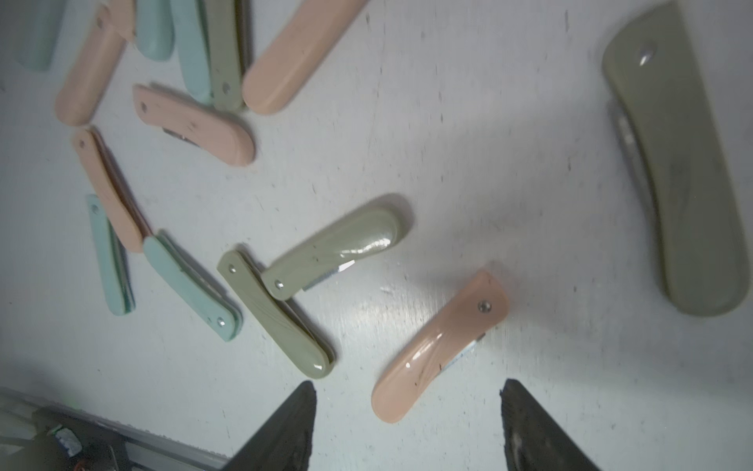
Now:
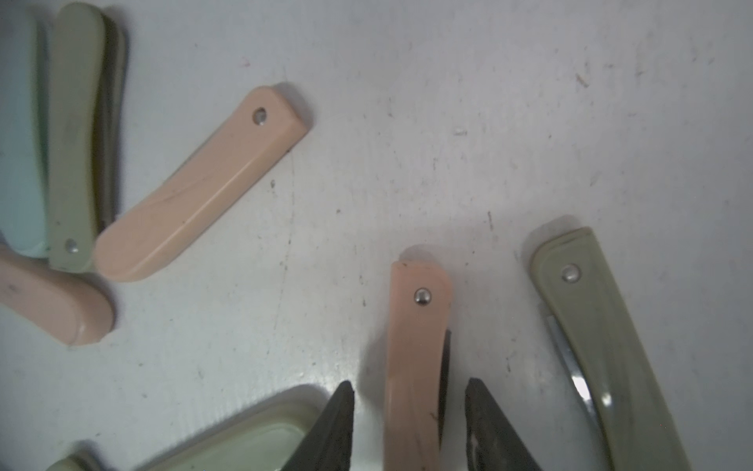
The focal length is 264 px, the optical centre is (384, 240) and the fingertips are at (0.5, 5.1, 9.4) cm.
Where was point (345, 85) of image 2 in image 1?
out of view
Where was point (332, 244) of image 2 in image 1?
[416, 68]
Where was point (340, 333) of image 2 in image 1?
[420, 147]
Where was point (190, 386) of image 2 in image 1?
[307, 200]
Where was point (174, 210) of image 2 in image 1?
[295, 49]
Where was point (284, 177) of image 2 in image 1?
[377, 11]
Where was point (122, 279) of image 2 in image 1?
[261, 111]
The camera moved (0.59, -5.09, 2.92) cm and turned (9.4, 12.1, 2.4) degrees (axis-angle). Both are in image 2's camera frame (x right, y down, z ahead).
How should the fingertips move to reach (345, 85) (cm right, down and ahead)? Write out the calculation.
Match in image 1: out of view, so can't triangulate
Depth by eye ~ 10.1 cm
Right of the camera ~ -1.5 cm
Down from the camera ~ -5.6 cm
From the fingertips = (right, down, depth) - fingertips = (-1.5, -5.6, 10.1) - (0.5, 5.1, 9.4) = (-2.0, -10.7, 0.7) cm
If I closed now, would that point be between the fingertips? no
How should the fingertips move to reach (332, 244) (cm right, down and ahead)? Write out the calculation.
Match in image 1: (416, 68)
Lens distortion: small, but non-square pixels can throw off triangulation
Depth by eye ~ 10.1 cm
Right of the camera = (x - centre x) * depth / focal length = (332 - 384) * 10.1 / 264 = -2.0 cm
Down from the camera = (y - centre y) * depth / focal length = (244 - 240) * 10.1 / 264 = 0.2 cm
From the fingertips = (right, down, depth) - fingertips = (-2.0, 0.2, 10.1) - (0.5, 5.1, 9.4) = (-2.5, -4.9, 0.7) cm
If I closed now, would that point be between the fingertips? no
